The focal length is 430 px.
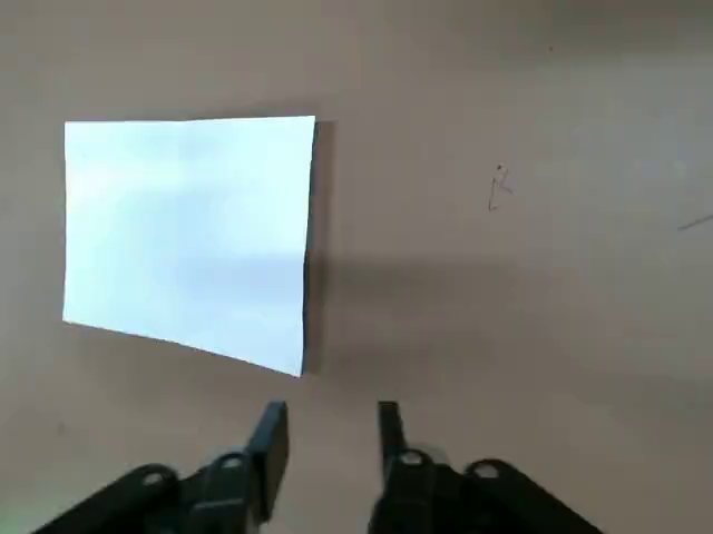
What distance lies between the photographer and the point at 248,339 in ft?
1.222

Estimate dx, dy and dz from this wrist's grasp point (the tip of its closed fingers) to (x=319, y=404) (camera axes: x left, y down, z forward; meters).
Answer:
(0.023, 0.057, 0.199)

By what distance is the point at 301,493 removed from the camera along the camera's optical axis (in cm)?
36.7

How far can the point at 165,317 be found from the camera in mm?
407

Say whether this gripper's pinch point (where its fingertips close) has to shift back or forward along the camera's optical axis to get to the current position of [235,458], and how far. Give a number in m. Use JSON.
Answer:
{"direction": "back", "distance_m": 0.046}

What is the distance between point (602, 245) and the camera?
0.272 m

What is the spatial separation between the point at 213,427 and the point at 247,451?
0.314 meters

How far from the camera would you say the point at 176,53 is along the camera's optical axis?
37.7 cm

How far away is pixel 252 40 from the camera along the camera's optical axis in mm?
349

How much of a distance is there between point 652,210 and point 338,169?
21.0cm

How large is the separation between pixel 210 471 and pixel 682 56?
0.319 metres

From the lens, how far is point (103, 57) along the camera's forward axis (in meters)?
0.406

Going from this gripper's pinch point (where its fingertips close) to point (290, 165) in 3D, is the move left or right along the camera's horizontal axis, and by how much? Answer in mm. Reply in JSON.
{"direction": "left", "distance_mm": 45}

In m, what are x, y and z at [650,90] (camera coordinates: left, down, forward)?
(-0.175, -0.107, 0.256)

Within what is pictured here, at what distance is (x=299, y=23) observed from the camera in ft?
1.092

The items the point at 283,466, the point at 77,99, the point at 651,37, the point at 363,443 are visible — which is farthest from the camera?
the point at 77,99

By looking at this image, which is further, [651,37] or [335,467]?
[335,467]

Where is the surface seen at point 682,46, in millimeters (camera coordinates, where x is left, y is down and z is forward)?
(-188, -130, 249)

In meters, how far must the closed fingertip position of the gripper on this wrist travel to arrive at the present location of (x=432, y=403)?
0.183

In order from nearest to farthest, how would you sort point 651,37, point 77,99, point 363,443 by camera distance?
point 651,37 < point 363,443 < point 77,99

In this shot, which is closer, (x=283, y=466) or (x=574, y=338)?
(x=283, y=466)

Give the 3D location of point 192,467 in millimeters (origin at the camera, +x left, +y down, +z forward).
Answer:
(158, 190, 409)

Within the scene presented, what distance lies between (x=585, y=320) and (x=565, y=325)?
0.012m

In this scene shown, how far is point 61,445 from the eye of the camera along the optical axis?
0.479 meters

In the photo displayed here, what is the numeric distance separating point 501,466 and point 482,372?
0.703 ft

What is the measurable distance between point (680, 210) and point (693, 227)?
12 millimetres

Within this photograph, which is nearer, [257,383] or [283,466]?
[283,466]
